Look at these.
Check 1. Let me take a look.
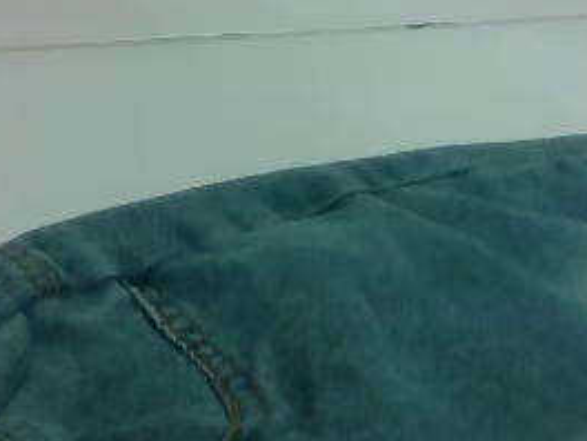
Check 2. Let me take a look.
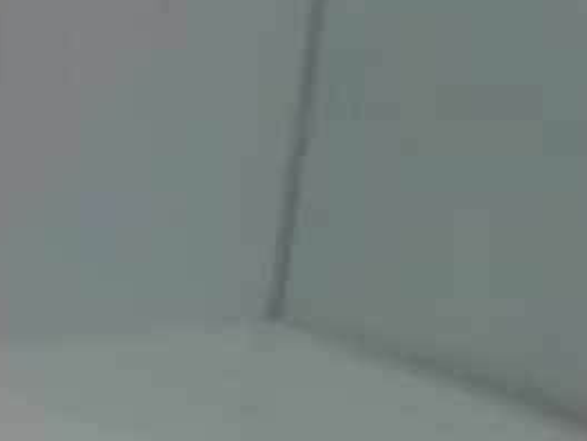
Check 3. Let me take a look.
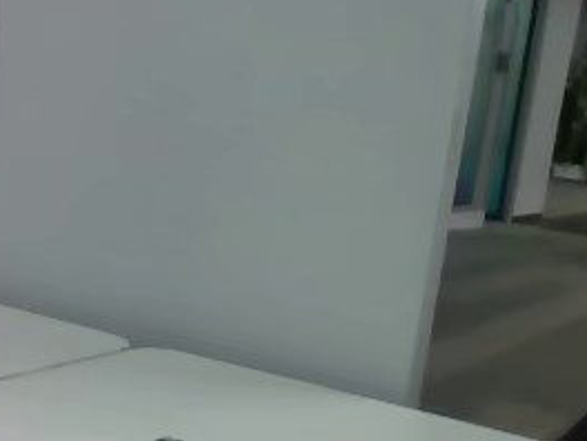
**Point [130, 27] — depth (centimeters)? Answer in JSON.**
{"value_cm": 104.3}

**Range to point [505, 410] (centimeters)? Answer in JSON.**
{"value_cm": 341.2}

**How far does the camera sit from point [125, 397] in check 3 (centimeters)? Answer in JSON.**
{"value_cm": 85.9}

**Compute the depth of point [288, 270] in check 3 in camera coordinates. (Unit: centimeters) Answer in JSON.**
{"value_cm": 100.4}

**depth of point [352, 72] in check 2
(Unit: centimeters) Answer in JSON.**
{"value_cm": 129.9}

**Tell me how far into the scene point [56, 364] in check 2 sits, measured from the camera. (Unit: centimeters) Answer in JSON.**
{"value_cm": 110.1}

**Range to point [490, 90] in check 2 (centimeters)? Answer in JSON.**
{"value_cm": 119.5}

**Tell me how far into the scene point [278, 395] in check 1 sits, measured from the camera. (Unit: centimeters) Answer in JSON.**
{"value_cm": 34.0}

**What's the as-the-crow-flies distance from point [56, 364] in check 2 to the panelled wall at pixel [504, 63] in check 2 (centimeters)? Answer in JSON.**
{"value_cm": 46.0}

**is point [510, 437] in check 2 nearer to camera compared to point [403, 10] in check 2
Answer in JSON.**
{"value": true}

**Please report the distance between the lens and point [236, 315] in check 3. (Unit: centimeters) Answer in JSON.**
{"value_cm": 102.2}

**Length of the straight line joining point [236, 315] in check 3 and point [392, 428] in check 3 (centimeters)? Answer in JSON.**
{"value_cm": 19.4}

